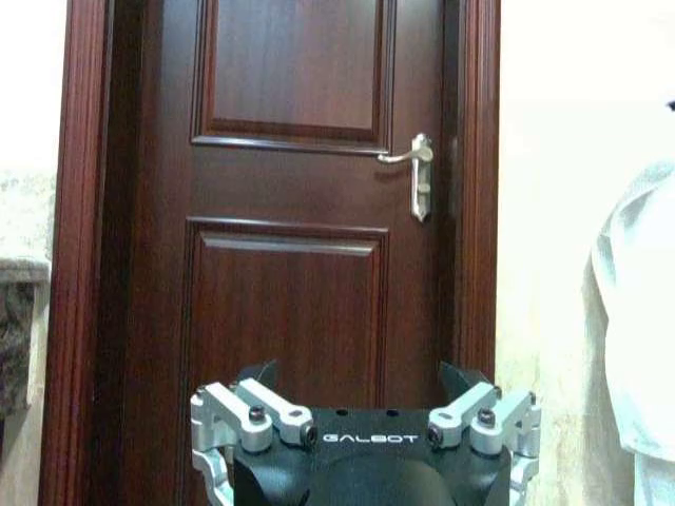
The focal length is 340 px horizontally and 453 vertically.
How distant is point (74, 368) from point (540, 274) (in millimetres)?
898

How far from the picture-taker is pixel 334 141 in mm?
775

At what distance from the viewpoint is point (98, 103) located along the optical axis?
64.7 centimetres

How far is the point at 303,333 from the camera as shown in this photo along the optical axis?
75.6cm

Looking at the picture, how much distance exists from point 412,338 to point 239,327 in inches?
15.10

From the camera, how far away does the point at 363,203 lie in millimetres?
770

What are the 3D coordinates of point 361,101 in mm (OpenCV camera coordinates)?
(45, -266, 781)

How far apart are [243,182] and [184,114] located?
17.6cm

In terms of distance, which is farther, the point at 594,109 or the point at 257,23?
the point at 257,23

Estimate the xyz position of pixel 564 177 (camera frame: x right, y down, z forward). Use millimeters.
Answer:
(451, -120, 686)

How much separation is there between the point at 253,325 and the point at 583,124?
2.483ft

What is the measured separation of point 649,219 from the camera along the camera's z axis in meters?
0.677

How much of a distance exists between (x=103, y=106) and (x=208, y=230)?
25.8 centimetres

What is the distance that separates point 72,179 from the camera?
2.092 feet

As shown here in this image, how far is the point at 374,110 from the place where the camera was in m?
0.781

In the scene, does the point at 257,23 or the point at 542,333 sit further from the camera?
the point at 257,23

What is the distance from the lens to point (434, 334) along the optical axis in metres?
0.762

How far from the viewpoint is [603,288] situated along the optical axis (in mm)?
672

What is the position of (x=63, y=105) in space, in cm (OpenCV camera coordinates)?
(-52.4, -21.4, 64.1)

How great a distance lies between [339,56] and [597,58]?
0.539 metres
